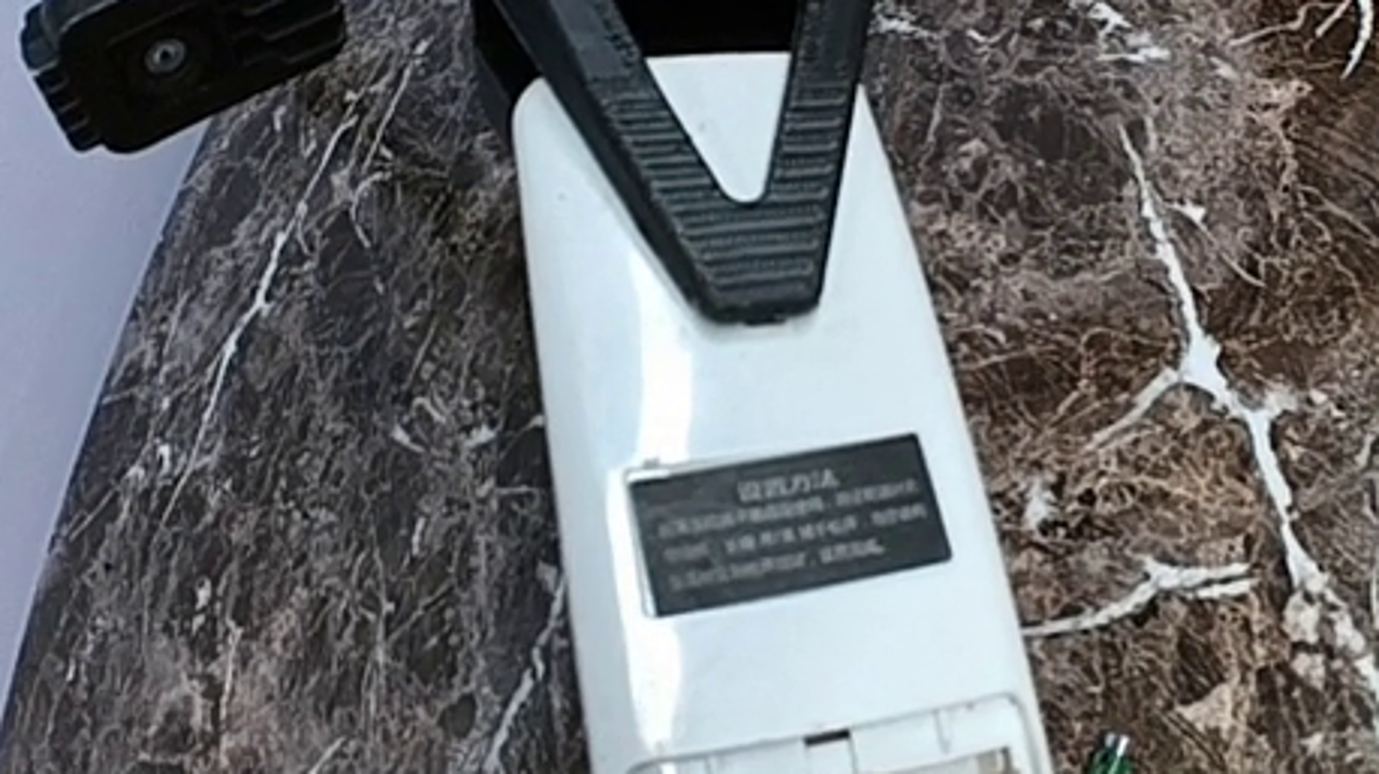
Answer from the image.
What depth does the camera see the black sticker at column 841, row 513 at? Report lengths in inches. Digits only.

4.7

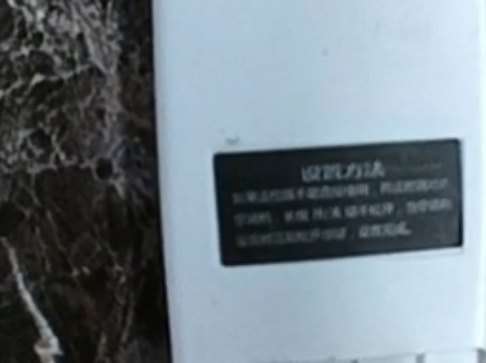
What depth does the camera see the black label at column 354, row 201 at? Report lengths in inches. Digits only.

3.8

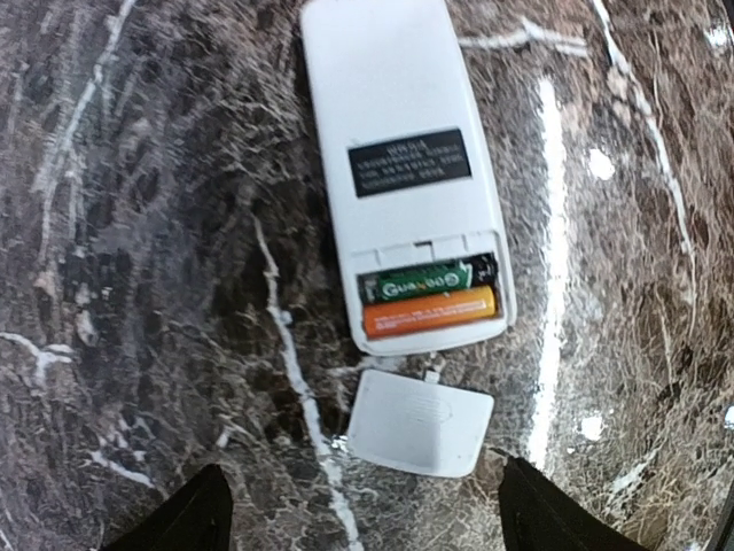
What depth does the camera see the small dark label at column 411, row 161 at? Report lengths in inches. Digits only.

4.6

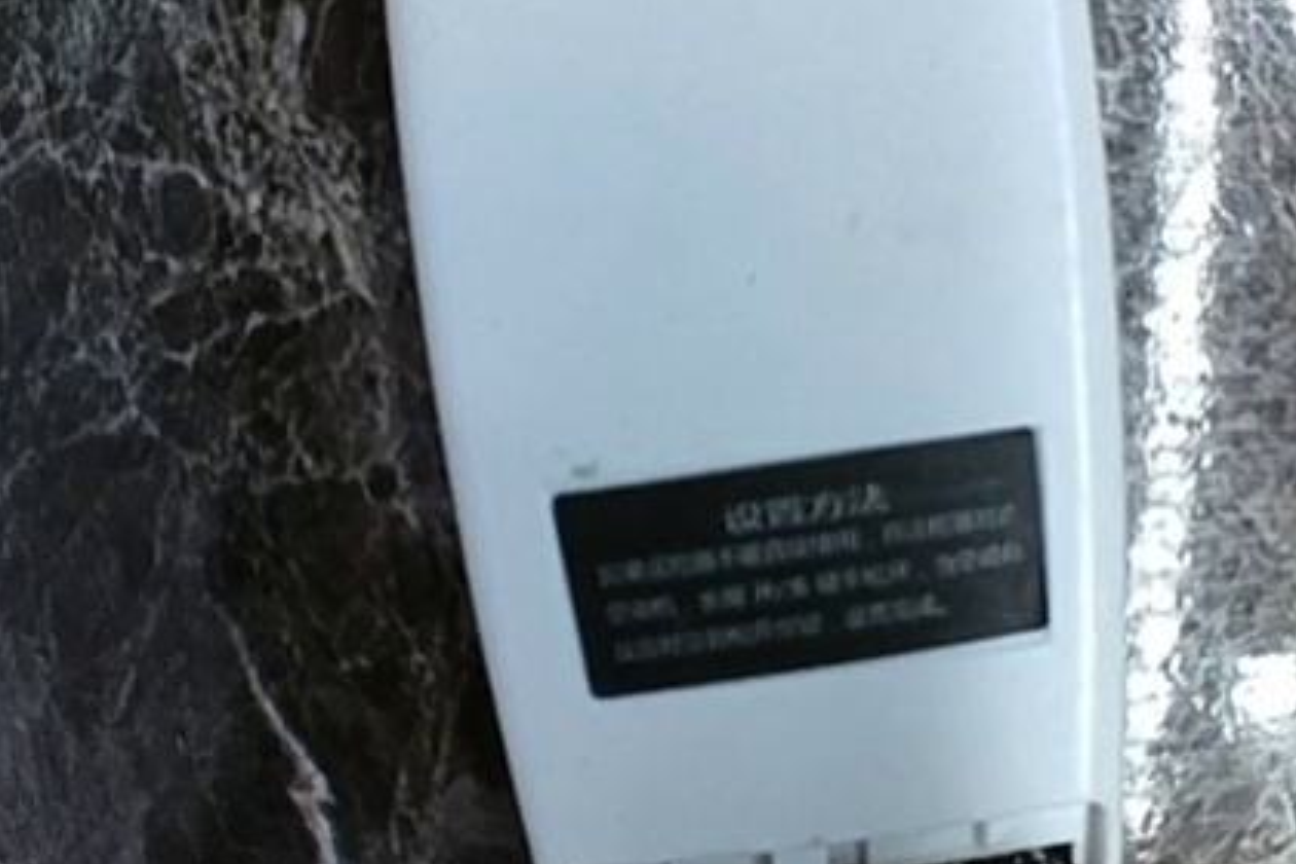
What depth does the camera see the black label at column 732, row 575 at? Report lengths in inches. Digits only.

3.2

